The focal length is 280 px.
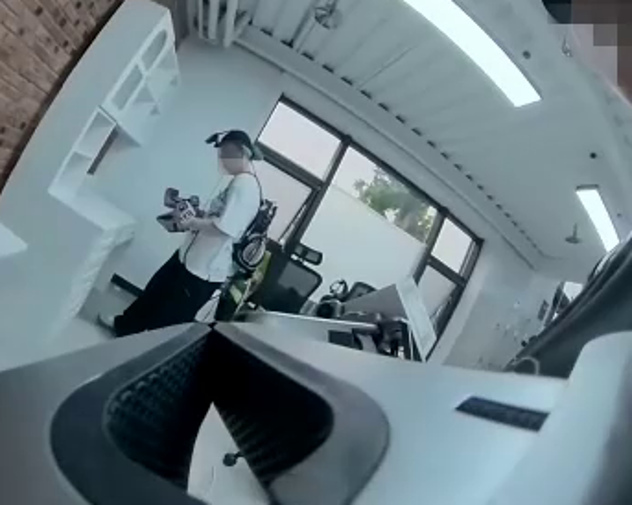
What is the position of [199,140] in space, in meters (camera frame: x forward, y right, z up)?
(2.139, -0.979, 0.965)

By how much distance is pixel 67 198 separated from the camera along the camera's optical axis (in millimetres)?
954

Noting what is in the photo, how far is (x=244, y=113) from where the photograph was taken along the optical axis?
7.447ft

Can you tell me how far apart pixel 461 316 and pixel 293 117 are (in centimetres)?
337.3

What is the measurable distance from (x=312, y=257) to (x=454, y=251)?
2.36 meters

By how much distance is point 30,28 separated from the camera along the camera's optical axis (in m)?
0.44

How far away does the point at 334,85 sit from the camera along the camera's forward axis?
250.7 cm

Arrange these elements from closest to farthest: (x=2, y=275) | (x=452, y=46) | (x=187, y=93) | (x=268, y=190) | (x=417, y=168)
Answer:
(x=2, y=275), (x=452, y=46), (x=187, y=93), (x=268, y=190), (x=417, y=168)

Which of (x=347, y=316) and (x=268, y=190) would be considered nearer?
(x=347, y=316)

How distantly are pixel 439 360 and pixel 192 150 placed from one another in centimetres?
393.6

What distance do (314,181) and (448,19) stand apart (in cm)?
195.4

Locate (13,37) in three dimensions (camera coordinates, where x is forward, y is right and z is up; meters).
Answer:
(0.398, -1.029, 0.741)

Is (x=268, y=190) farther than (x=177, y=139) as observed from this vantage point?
Yes

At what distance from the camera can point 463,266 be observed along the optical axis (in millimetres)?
4094

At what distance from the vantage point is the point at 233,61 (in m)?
2.14

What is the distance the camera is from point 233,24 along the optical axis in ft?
5.48

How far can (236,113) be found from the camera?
224.0 cm

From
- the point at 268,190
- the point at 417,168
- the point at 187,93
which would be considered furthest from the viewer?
the point at 417,168

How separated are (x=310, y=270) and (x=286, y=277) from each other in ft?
0.72

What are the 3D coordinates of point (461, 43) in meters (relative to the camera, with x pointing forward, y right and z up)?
(1.289, 0.890, 1.059)

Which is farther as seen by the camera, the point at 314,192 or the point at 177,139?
the point at 314,192

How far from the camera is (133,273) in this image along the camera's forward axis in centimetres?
209.9

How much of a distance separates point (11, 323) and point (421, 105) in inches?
137.96
